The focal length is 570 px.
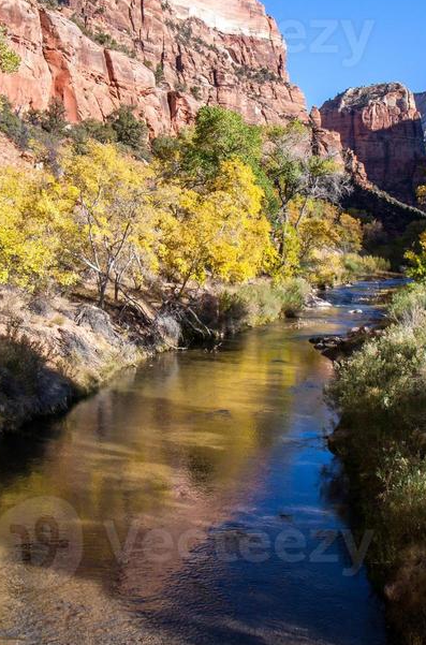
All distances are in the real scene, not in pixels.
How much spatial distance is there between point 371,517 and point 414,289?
17656 mm

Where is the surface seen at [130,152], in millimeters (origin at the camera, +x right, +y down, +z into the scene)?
(-8453, -17465, 58030)

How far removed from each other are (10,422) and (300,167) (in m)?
31.7

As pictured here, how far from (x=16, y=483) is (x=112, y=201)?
13.1 metres

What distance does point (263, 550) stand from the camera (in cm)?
860

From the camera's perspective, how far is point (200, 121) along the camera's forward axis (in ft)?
120

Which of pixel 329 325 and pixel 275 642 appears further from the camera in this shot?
pixel 329 325

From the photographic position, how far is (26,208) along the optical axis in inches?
761

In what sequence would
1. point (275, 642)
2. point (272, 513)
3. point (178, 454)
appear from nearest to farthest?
1. point (275, 642)
2. point (272, 513)
3. point (178, 454)

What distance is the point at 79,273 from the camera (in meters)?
24.7

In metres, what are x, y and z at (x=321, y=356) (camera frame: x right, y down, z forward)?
(4.39, 1.37, 22.77)

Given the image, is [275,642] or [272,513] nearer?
[275,642]

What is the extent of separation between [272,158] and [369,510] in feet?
115

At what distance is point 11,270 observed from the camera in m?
19.5

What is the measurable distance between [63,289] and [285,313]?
14928mm

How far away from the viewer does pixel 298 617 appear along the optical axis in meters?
6.92

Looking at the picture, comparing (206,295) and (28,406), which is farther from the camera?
(206,295)

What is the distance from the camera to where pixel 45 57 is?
223 feet

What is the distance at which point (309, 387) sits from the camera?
18.1 meters

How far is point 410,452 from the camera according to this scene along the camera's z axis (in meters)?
9.35

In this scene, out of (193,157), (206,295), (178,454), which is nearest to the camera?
(178,454)

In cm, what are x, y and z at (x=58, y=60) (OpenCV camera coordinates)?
(-1874, -3188, 6861)

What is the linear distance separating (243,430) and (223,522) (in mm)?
4619
